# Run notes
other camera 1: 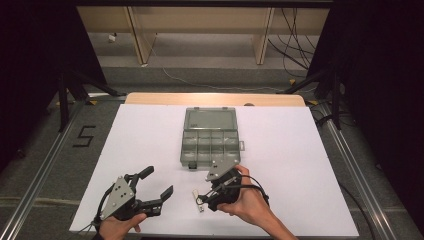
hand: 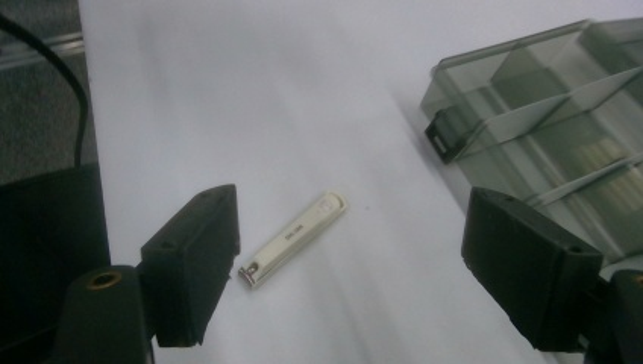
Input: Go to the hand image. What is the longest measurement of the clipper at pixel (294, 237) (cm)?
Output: 7.1 cm
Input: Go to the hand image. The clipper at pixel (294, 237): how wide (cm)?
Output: 1.4 cm
